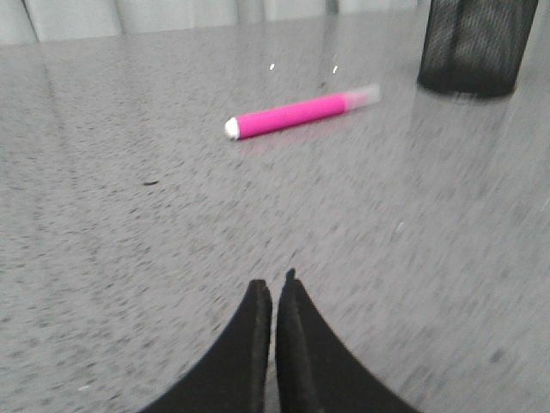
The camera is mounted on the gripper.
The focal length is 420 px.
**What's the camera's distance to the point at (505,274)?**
19cm

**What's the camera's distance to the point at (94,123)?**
34cm

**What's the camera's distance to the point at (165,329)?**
17cm

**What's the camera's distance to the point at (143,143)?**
31cm

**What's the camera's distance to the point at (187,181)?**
26cm

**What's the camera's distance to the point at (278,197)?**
24cm

